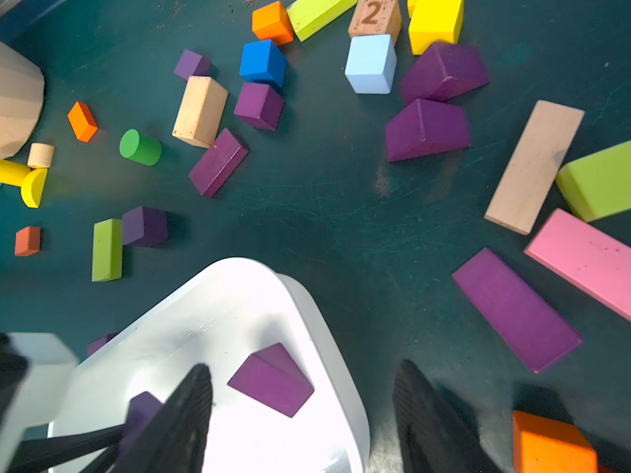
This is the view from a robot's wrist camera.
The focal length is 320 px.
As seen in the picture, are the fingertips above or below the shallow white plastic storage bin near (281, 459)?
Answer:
In the picture, the fingertips are above the shallow white plastic storage bin near (281, 459).
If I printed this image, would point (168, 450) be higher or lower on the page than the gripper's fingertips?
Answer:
Point (168, 450) is lower in the image.
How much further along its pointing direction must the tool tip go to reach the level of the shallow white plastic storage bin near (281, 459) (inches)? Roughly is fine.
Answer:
Approx. 3 in.
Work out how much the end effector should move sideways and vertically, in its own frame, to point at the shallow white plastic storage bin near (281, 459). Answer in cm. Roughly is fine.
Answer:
Shift 1 cm to the left and 18 cm down.
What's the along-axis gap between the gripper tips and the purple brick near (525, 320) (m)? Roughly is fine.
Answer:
About 0.07 m.
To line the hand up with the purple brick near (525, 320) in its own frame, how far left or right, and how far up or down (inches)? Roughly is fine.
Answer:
The in-plane displacement from the gripper axis to the purple brick near (525, 320) amounts to 5 in to the right and 2 in down.
